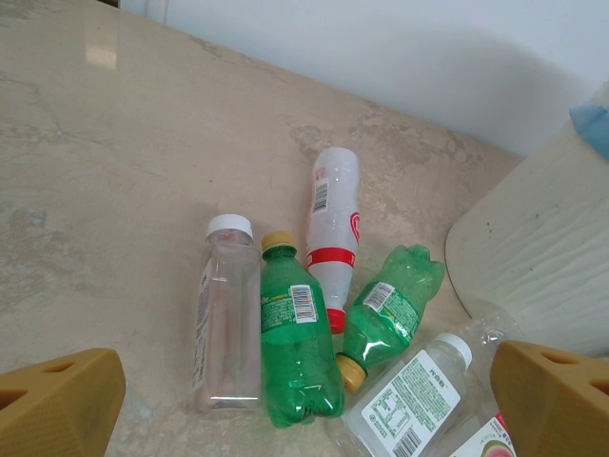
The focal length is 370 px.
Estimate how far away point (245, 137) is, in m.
0.46
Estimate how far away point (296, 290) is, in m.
0.30
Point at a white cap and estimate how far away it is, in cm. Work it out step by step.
Pixel: (225, 221)
Edge pixels: (209, 225), (250, 226)
Span in pixels = √((250 − 209)² + (226 − 225)²) = 41 px
Real span ≈ 3.6 cm
Distance = focal length × real span / span in pixels = 370 × 3.6 / 41 = 32.5 cm
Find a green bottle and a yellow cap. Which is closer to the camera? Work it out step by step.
Green bottle: at (301, 373), depth ≈ 27.1 cm
Yellow cap: at (354, 375), depth ≈ 30.8 cm
Depths: 27.1 < 30.8
Answer: green bottle
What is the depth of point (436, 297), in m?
0.44
